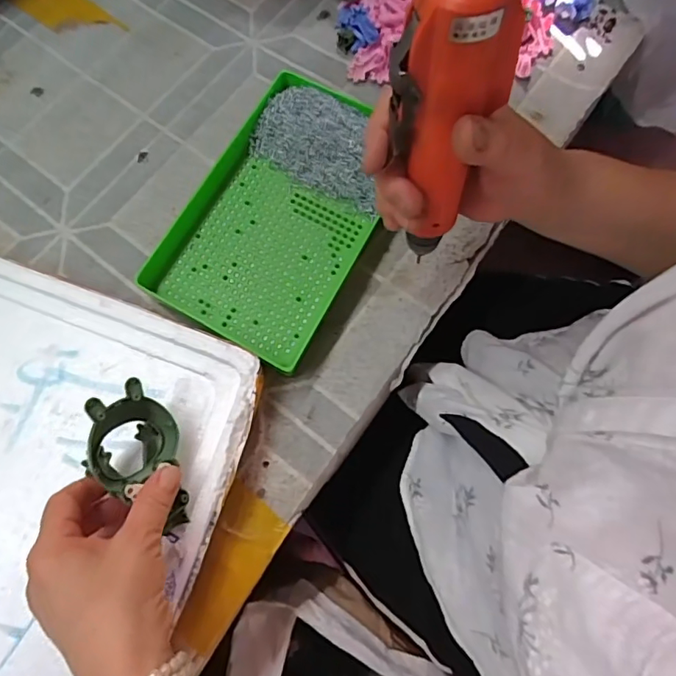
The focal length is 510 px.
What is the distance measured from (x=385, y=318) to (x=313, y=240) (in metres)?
0.089

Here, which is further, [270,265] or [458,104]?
[270,265]

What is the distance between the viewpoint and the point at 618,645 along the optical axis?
0.756 ft

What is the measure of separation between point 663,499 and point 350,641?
29.4 centimetres

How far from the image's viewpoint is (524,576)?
0.950 feet

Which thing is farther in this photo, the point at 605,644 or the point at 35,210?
the point at 35,210

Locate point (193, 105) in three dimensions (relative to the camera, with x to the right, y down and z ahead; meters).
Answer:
(-0.145, -0.234, 0.470)

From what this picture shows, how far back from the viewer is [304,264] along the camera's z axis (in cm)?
42.8

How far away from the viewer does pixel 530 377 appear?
430mm

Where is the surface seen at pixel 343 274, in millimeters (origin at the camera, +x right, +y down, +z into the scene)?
(2, -56, 428)

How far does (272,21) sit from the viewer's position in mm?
492

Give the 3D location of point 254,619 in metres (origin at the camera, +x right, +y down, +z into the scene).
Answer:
(-0.076, 0.237, 0.464)

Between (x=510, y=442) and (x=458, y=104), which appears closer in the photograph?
(x=458, y=104)

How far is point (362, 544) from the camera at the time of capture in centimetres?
48.7

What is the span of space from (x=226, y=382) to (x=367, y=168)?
0.196 meters

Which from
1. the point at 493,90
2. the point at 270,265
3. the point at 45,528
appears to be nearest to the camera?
the point at 493,90

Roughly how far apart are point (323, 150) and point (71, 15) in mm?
333

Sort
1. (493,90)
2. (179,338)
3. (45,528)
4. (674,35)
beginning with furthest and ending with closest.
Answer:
(674,35), (179,338), (45,528), (493,90)

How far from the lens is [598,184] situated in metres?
0.313

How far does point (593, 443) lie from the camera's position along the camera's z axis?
29.8 cm

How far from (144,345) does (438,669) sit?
34.9cm

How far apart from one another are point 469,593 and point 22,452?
0.343 meters

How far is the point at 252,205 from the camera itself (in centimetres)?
43.5
